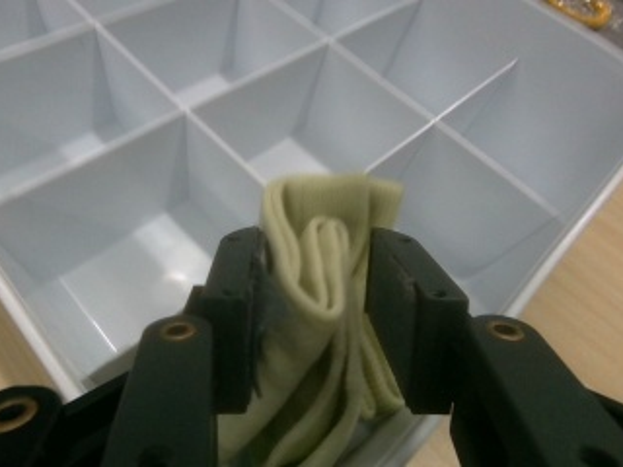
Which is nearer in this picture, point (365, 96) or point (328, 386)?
point (328, 386)

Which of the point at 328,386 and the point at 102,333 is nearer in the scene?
the point at 328,386

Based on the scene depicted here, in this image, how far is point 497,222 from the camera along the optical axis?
0.180 meters

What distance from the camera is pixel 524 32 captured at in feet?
0.665

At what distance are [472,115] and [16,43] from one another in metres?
0.232

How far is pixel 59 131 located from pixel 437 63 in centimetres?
19.8

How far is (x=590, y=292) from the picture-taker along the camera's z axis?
225mm

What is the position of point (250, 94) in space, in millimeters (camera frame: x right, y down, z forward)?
(-27, -60, 182)

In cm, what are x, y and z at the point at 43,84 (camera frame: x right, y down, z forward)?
(-11.4, -6.4, 17.1)

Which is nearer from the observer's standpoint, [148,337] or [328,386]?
[148,337]

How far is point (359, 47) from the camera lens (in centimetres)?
21.4

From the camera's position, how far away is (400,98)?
0.593ft

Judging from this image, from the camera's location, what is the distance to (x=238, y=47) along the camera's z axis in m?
0.232

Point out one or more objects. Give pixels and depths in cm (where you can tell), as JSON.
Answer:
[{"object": "folded pale green cloth", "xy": [331, 209]}, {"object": "tray", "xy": [612, 88], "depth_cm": 19.0}]

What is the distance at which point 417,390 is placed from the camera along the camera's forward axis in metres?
0.076

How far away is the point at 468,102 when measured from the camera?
19.1cm

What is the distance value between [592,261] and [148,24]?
0.254m

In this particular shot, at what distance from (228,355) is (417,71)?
0.220 meters
